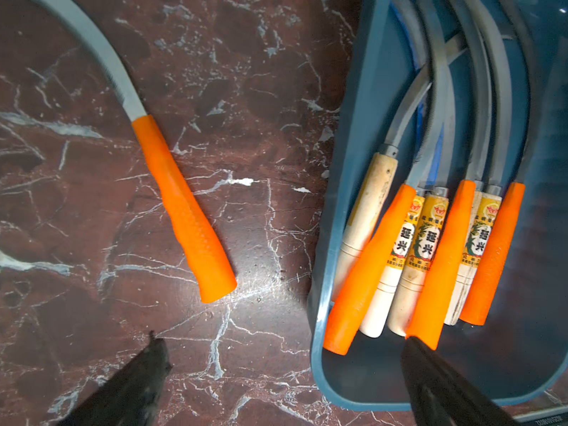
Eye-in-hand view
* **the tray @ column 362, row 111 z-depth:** 5.3 in
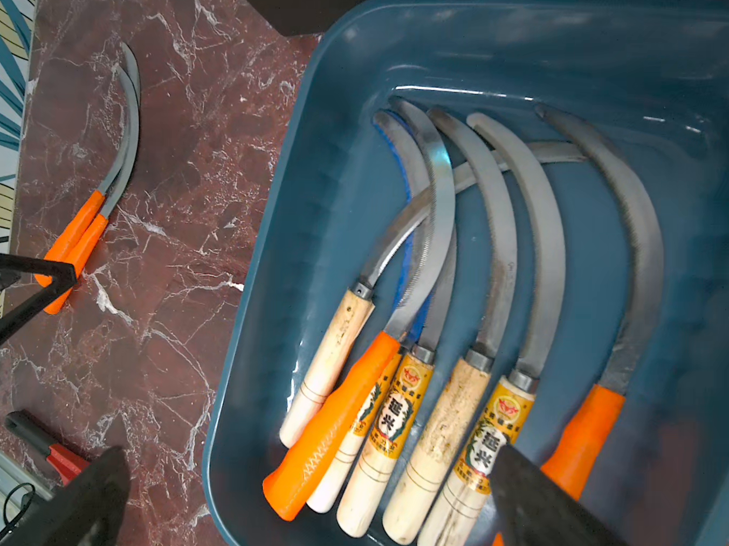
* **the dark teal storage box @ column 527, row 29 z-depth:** 7.9 in
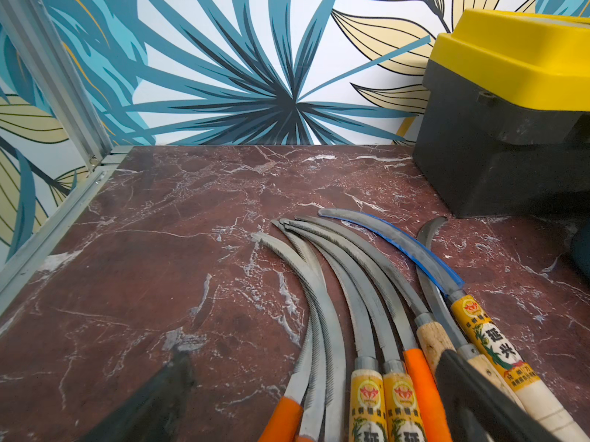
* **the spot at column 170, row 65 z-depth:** 14.7 in
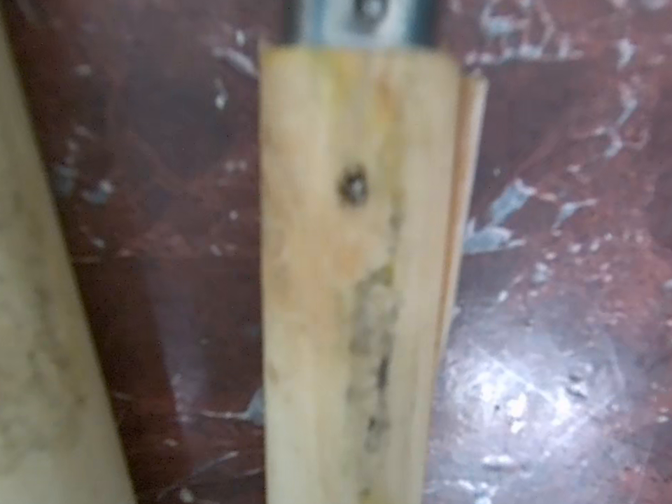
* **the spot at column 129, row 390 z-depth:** 2.9 in
